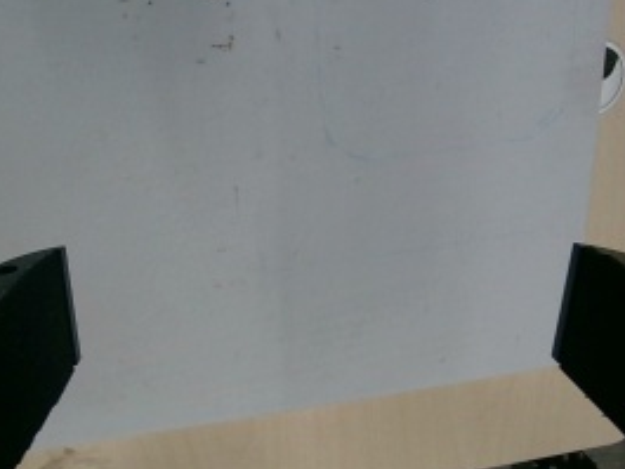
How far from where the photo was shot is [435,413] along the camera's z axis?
47.7cm

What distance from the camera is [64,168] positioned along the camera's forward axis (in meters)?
0.32

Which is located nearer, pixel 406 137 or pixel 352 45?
pixel 352 45

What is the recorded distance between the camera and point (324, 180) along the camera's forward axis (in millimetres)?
367

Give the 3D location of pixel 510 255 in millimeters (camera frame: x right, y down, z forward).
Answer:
(155, 17, 424)

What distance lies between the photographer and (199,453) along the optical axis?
43.3 cm

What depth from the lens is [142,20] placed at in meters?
0.30

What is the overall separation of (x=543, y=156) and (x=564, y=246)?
0.264 ft

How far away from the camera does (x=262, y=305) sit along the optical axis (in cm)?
38.6

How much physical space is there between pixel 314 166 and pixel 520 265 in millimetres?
192

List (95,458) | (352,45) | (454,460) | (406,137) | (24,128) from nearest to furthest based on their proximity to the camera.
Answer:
(24,128) → (352,45) → (406,137) → (95,458) → (454,460)

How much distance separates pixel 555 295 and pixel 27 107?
42.6 cm

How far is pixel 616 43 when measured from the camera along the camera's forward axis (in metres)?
0.41

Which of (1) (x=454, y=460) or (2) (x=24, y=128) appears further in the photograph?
(1) (x=454, y=460)

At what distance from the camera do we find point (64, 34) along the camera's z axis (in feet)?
0.97

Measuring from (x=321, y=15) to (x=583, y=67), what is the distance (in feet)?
0.65

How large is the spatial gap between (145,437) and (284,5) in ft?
1.15

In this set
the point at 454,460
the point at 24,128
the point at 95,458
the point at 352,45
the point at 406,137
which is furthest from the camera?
the point at 454,460

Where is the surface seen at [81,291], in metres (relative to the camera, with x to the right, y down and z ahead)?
(-0.164, 0.040, 0.348)

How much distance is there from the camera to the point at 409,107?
1.198ft

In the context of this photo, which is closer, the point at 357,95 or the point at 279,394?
the point at 357,95

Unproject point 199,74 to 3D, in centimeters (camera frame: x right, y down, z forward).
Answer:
(-7.3, -10.3, 32.3)

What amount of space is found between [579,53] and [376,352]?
0.875 ft
